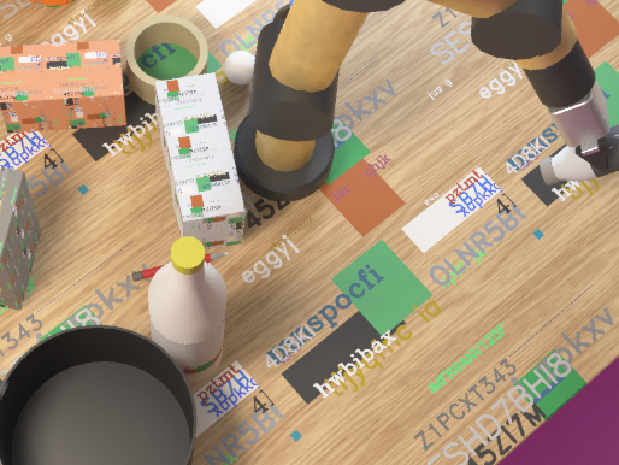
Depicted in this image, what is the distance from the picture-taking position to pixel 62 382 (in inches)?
55.38

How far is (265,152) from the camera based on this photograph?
4.797 ft

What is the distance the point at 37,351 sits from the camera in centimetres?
131.6

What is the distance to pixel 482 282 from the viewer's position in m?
1.497

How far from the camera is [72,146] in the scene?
1515mm

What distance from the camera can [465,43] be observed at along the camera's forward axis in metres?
1.611

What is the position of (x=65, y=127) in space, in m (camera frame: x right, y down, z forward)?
(-0.280, -0.121, 1.516)

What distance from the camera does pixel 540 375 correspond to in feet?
4.795

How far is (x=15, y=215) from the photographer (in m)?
1.314

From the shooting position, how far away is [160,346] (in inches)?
52.26
